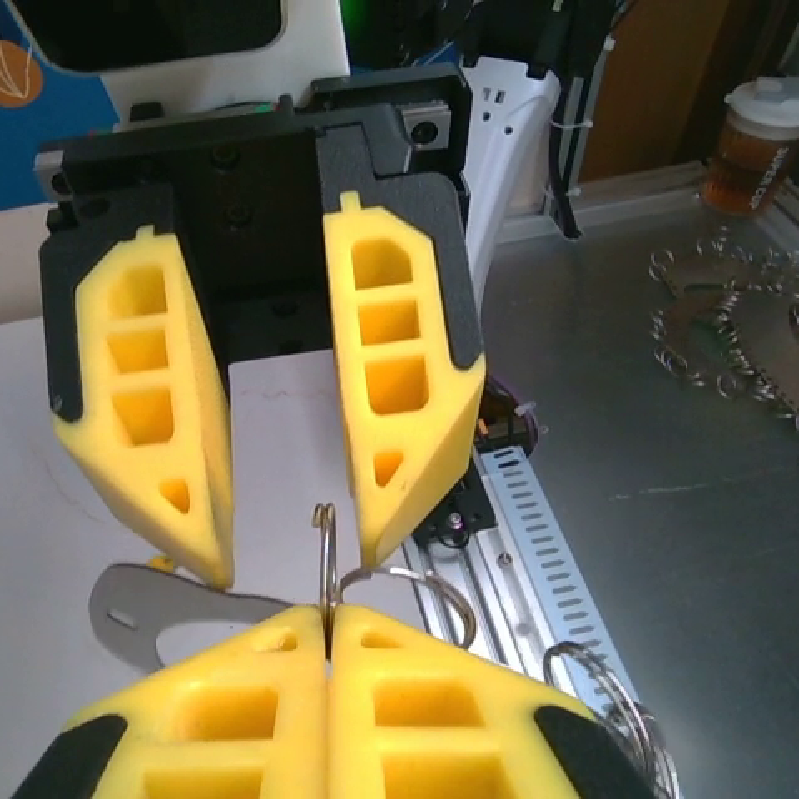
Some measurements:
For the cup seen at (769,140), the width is 0.09m.
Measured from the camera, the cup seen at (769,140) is 0.70m away.
